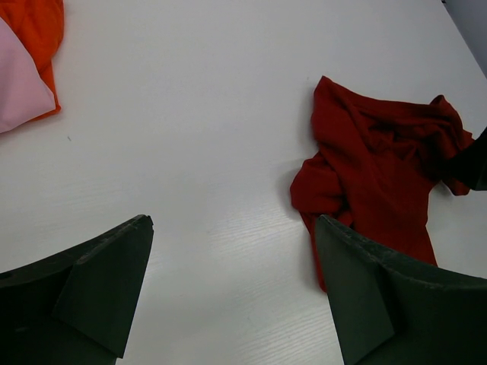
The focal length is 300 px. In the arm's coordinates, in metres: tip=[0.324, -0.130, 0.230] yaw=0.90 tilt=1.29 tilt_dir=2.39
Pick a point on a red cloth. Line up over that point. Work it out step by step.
Red cloth: at (370, 176)
Spot straight below the gripper: (190, 269)
Gap right in the picture ≈ 0.225 m
Gap up in the picture ≈ 0.120 m
Picture right, in the arm's axes = (cos(yaw), sin(yaw)) = (cos(0.90), sin(0.90)) = (0.622, 0.783)
Picture up, in the arm's axes = (-sin(yaw), cos(yaw)) = (-0.783, 0.622)
Move = gap right × picture right + gap up × picture up = 0.225 × (0.622, 0.783) + 0.120 × (-0.783, 0.622) = (0.046, 0.251) m
Target = tip + move = (0.324, -0.130) + (0.046, 0.251) = (0.370, 0.121) m
Distance to move = √(0.046² + 0.251²) = 0.255 m
Lined up to begin with (within 0.02 m)? 0.255 ≥ 0.02, so no
